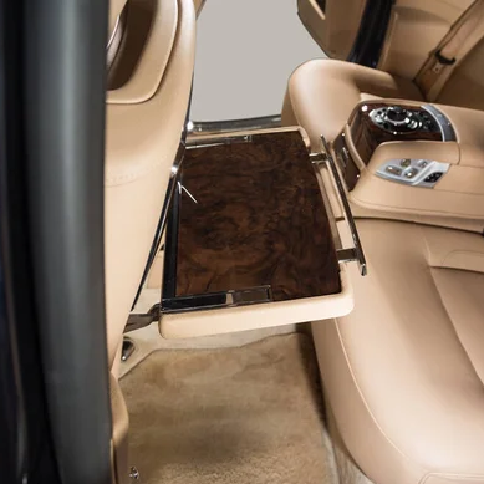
At its longest, the chrome trim strip seen at <345, 208> measures roughly 0.24 m.
In the real scene, the control button panel seen at <413, 172> and the center console panel seen at <442, 161> are separated by 0.06 m, point to point.
Looking through the camera, the center console panel seen at <442, 161> is about 1.73 m away.
Of the chrome trim strip seen at <345, 208> and the control button panel seen at <413, 172>, the more remote from the camera is the control button panel.
